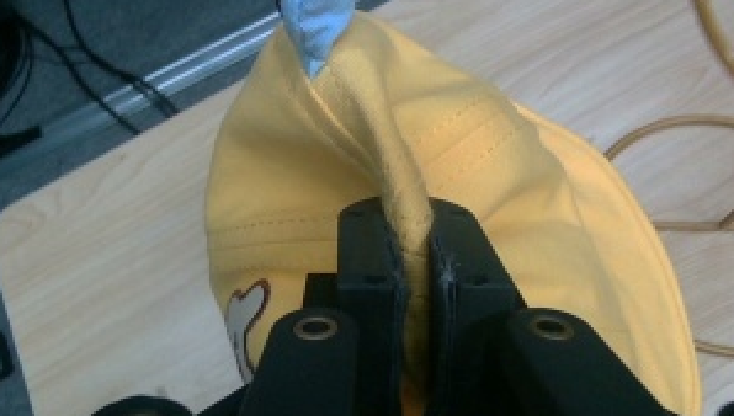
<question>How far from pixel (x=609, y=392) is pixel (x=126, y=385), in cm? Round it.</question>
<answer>About 34 cm, straight-line.</answer>
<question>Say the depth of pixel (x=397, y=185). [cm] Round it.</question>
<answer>About 10 cm from the camera.</answer>
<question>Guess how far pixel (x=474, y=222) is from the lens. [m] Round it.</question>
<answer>That's 0.10 m.</answer>
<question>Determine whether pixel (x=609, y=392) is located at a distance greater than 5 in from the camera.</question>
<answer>No.</answer>
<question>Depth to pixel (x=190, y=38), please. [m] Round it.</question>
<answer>The camera is 1.26 m from pixel (x=190, y=38).</answer>
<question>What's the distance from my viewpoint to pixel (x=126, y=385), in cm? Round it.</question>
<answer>Looks like 33 cm.</answer>
